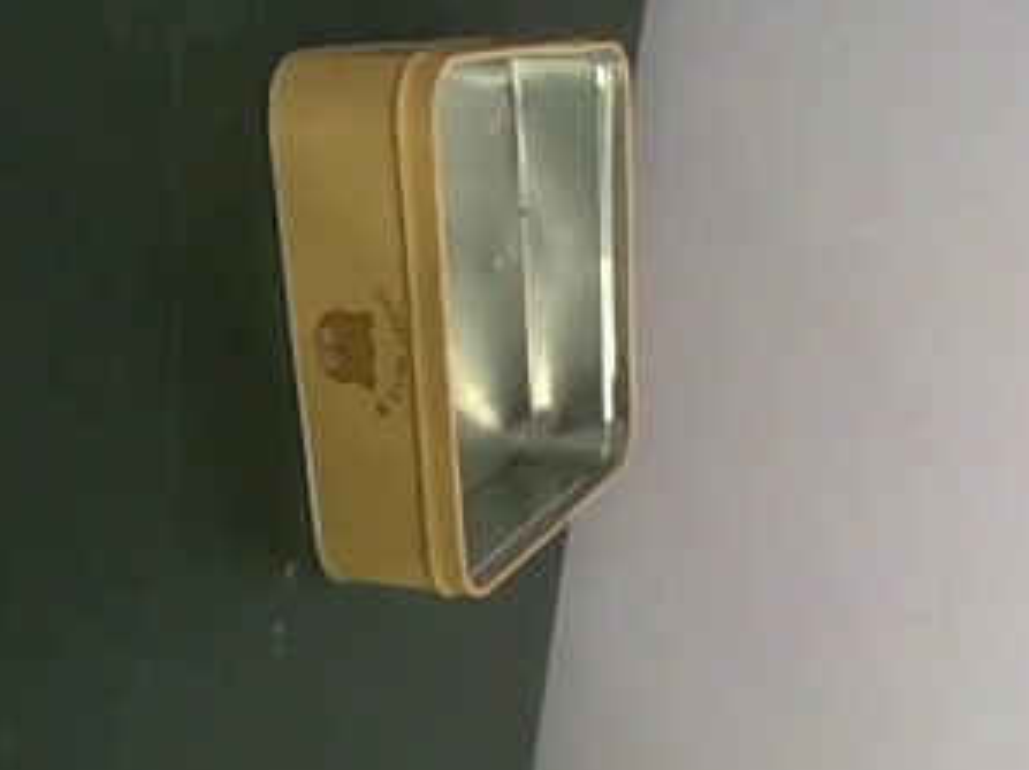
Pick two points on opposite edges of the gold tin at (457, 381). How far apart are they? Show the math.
True size: about 17.6 cm
Endpoints: (448, 46), (463, 591)
Apparent size = sqrt((463 - 448)^2 + (591 - 46)^2) = 545 px
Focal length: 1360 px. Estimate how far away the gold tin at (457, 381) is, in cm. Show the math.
Distance from the camera = focal length * true size / apparent size = 1360 * 17.6 / 545 = 43.9 cm
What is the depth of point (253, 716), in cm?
44.8
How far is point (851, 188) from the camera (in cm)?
75.8
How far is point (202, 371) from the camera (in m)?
0.40
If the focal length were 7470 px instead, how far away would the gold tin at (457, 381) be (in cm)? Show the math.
Distance from the camera = focal length * true size / apparent size = 7470 * 17.6 / 545 = 241.2 cm
